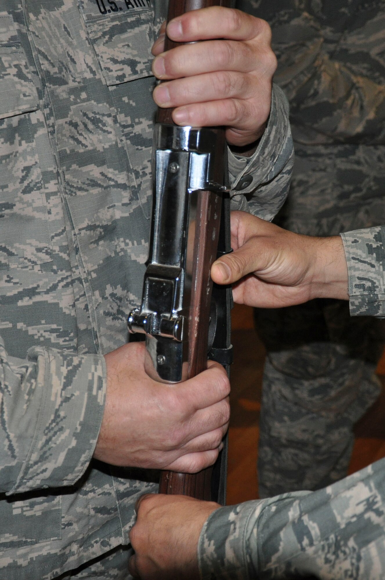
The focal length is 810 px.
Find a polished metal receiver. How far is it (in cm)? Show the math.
Location: (174, 242)
Edge pixels: (157, 379), (190, 127)
Apparent size = √((190 - 157)² + (379 - 127)²) = 254 px
Real size ≈ 25.0 cm
Distance = focal length × real size / apparent size = 810 × 25.0 / 254 = 79.7 cm
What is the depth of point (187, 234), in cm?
79.4
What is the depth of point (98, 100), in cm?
92.9
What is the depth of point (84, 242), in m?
0.93
